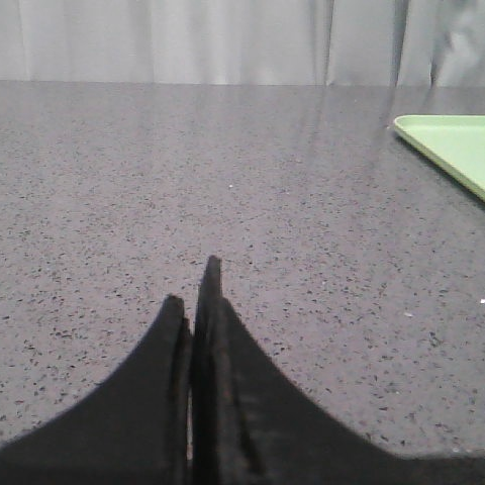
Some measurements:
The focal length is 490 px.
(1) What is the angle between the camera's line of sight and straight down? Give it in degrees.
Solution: 61°
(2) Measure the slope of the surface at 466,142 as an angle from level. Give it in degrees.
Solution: 0°
